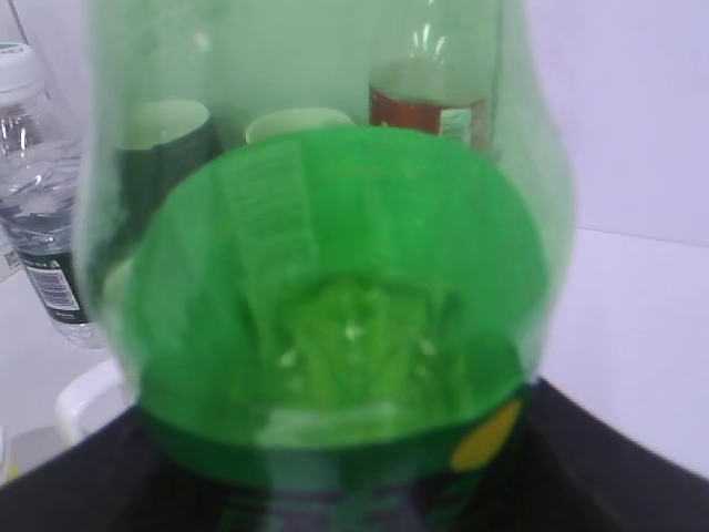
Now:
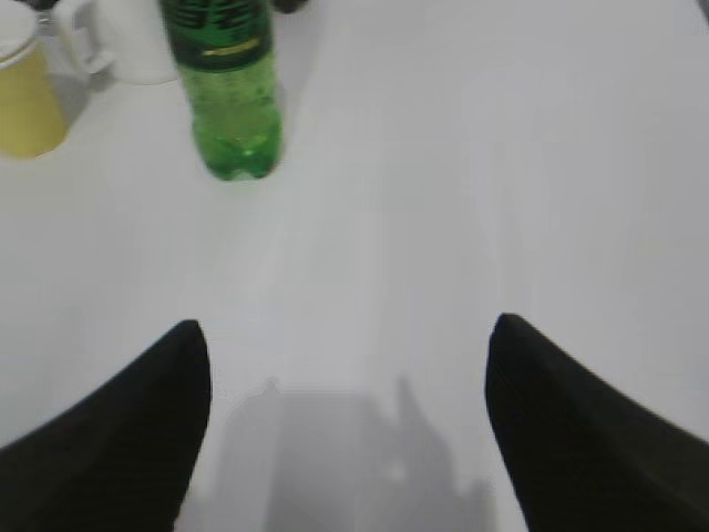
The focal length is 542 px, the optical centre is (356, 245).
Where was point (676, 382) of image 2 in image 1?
out of view
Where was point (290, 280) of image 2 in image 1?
out of view
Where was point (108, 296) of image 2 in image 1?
out of view
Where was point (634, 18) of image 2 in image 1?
out of view
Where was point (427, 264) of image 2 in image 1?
out of view
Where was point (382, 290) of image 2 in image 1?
out of view
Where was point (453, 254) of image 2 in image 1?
out of view
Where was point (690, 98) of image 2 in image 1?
out of view
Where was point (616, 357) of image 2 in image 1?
out of view
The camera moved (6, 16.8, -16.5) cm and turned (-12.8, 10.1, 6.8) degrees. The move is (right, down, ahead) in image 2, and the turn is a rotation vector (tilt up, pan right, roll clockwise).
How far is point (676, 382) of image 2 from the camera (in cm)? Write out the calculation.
Match in image 1: out of view, so can't triangulate
Depth by eye ≈ 29.1 cm
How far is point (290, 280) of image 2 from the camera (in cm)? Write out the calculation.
Match in image 1: out of view, so can't triangulate
Depth by eye ≈ 32.4 cm
